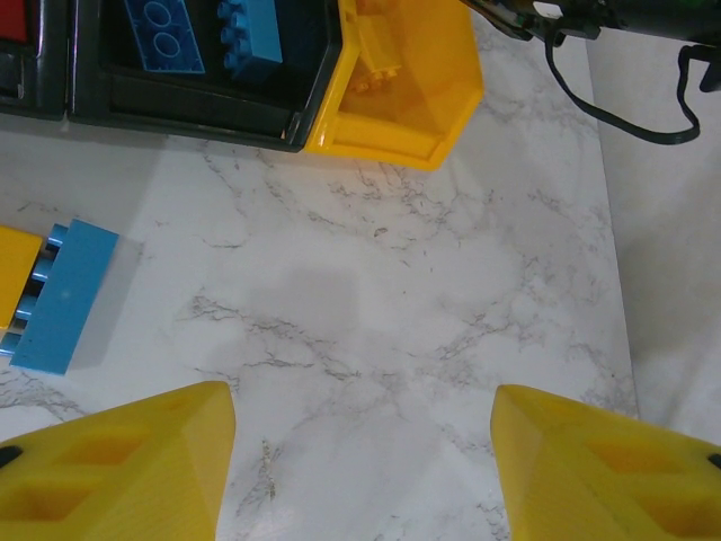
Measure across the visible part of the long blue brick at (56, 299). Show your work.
Physical size ≈ 6.3 cm
Edges: (28, 368), (87, 223)
Size in pixels = √((87 - 28)² + (368 - 223)²) = 157 px
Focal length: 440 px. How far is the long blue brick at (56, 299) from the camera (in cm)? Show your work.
Depth = focal length · physical size / size in pixels = 440 · 6.3 / 157 = 17.7 cm
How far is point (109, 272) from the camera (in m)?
0.220
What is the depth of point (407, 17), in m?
0.339
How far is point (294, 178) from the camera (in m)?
0.294
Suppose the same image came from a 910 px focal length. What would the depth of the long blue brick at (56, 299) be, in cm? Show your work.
Depth = focal length · physical size / size in pixels = 910 · 6.3 / 157 = 36.5 cm
